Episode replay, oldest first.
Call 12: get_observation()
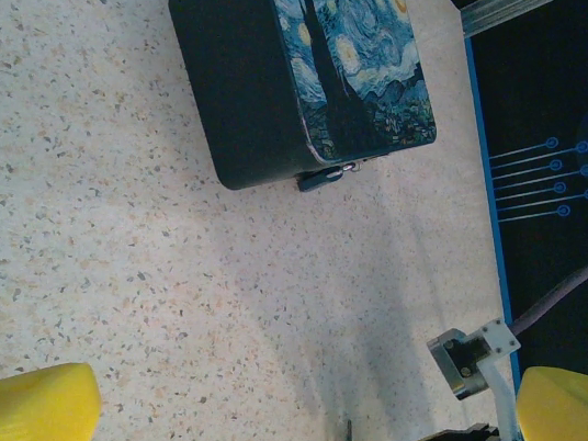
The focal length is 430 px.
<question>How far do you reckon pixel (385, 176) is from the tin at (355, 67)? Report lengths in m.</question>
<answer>0.179</answer>
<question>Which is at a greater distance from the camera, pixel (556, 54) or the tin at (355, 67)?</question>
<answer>pixel (556, 54)</answer>
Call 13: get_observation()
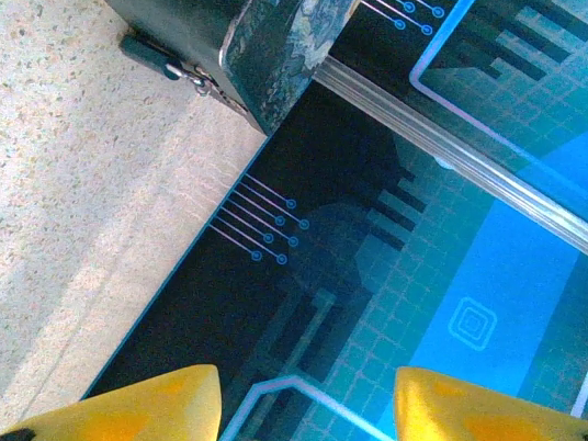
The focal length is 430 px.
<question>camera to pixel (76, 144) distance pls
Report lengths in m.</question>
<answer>0.235</answer>
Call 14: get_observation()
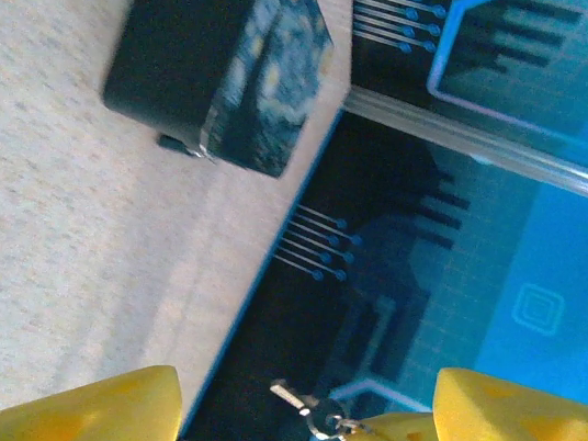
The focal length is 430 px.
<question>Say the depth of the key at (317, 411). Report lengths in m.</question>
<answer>0.147</answer>
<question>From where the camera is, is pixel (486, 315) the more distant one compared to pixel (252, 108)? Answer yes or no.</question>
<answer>yes</answer>
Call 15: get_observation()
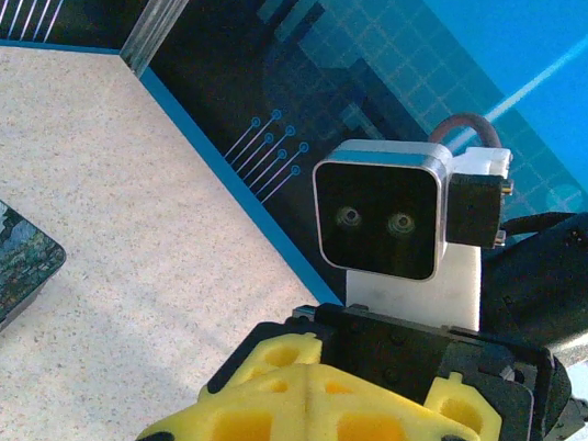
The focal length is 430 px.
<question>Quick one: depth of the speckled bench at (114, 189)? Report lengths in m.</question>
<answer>0.564</answer>
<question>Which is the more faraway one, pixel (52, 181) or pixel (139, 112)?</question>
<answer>pixel (139, 112)</answer>
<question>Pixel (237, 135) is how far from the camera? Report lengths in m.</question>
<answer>0.779</answer>
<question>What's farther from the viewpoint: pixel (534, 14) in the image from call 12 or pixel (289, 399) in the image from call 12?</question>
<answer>pixel (534, 14) in the image from call 12</answer>
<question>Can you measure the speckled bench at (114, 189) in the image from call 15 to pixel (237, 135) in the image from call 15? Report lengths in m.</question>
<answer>0.277</answer>
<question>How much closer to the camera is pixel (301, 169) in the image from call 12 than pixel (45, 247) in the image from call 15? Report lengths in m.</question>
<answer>0.143</answer>
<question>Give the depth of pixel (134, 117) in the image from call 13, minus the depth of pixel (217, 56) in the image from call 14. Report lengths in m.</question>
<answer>0.043</answer>
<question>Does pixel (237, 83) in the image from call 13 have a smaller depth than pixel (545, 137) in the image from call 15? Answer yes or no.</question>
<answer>yes</answer>
